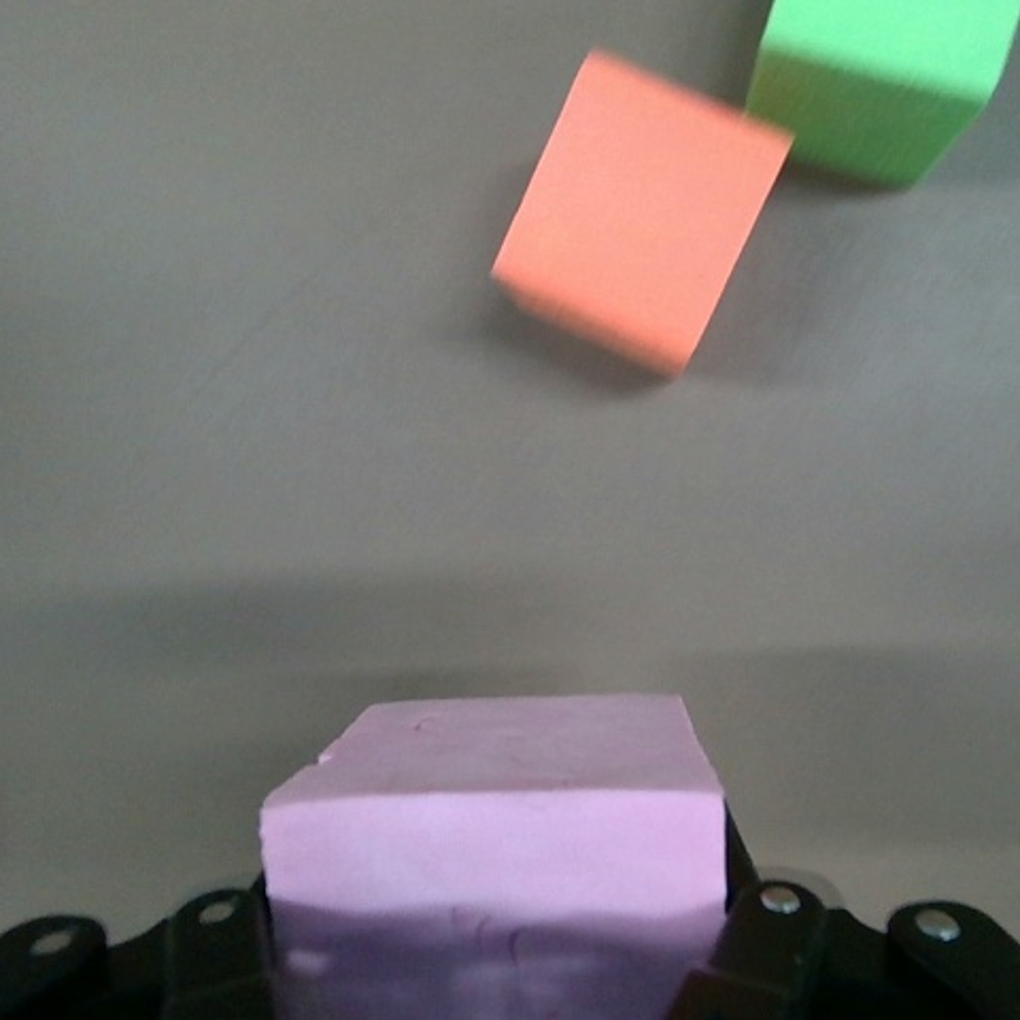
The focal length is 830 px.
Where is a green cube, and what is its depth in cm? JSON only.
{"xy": [885, 75], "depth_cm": 20.9}
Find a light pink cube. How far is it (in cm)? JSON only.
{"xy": [494, 842], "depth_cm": 10.5}
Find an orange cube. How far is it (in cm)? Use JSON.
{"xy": [640, 207], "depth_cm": 21.3}
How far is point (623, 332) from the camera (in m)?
0.216
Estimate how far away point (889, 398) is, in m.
0.272
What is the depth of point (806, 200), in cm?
27.0
